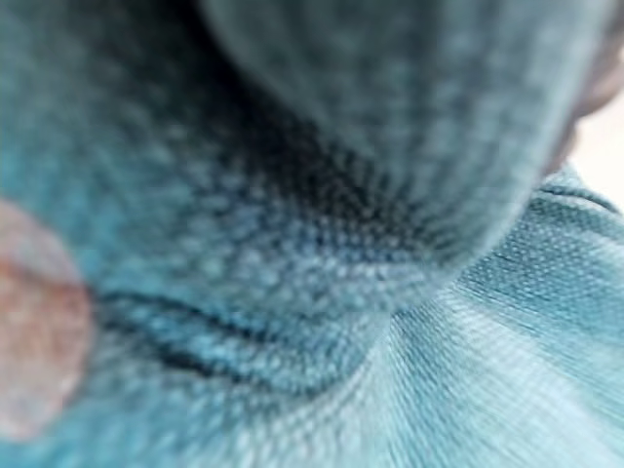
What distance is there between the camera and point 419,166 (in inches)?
2.61

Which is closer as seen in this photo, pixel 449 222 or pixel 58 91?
pixel 58 91

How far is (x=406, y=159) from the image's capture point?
0.213 ft

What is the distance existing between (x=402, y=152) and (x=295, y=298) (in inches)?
1.57

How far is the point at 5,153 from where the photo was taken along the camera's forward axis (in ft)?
0.172

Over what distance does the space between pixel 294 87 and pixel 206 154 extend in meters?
0.021

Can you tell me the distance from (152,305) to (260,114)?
1.78 inches

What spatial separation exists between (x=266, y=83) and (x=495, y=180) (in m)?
0.055

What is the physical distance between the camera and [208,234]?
62 millimetres

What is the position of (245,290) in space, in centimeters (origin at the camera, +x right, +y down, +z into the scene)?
(-1.6, 0.8, 6.7)

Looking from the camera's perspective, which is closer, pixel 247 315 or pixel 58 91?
pixel 58 91

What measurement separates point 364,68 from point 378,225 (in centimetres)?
3.9

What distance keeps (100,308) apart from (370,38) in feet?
0.233

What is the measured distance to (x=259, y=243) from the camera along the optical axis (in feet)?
0.219

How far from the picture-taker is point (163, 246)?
0.062m

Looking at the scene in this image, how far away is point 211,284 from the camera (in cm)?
6.5

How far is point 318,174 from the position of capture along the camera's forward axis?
69mm

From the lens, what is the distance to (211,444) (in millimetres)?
67

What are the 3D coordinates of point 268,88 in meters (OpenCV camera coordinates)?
(-0.009, -0.030, 0.056)

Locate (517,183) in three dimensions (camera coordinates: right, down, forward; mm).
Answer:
(48, -16, 74)
